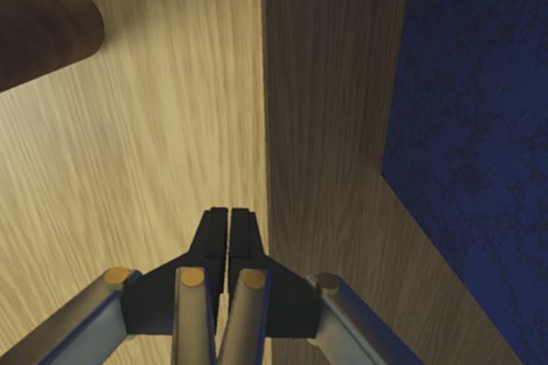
> fingers to the cylinder how far
Measure in millimetres.
71
> fingers to pixel 56,208 how far
Measure in millimetres.
117
> fingers to pixel 198,191 how far
Measure in millimetres.
72
> fingers to pixel 26,19 how far
Measure in millimetres.
75
